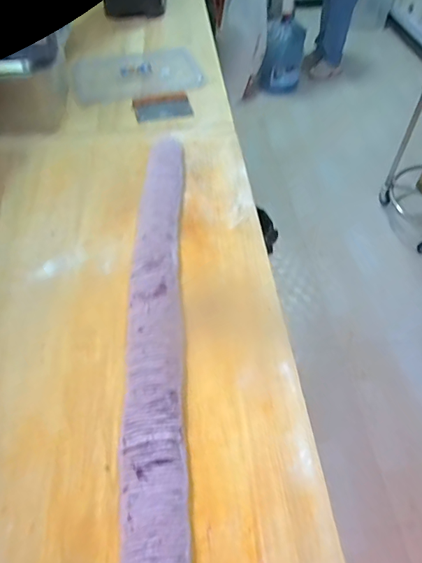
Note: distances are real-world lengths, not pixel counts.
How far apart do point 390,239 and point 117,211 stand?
1.495m

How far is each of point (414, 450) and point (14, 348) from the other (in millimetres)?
1213

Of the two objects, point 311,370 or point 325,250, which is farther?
point 325,250

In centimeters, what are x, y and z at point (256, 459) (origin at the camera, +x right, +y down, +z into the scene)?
(5.6, 22.2, 52.5)

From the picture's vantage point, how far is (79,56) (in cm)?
128.5

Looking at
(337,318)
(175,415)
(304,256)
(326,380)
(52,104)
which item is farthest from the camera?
(304,256)

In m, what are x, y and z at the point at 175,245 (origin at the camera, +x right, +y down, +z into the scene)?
(-0.061, -0.062, 0.728)

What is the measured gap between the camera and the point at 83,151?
3.006 feet

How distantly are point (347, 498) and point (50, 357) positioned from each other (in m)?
0.976

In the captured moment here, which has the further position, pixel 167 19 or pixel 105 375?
pixel 167 19

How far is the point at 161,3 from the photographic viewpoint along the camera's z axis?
5.131 feet

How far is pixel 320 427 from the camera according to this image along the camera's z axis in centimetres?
130.3

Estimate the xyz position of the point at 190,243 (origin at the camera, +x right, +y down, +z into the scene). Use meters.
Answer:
(-0.038, -0.070, 0.770)

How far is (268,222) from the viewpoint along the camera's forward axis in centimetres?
159.1

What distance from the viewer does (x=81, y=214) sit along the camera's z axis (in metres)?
0.802

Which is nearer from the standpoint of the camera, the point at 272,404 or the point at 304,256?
the point at 272,404

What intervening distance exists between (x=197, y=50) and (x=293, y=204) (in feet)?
2.759

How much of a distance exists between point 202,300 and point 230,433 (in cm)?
21.5

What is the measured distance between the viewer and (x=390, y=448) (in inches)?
50.94

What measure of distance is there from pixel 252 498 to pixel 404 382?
1.144 metres

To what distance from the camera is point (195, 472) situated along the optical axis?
51.4 cm

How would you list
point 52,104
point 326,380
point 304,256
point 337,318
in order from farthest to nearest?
1. point 304,256
2. point 337,318
3. point 326,380
4. point 52,104

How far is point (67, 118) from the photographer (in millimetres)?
1036
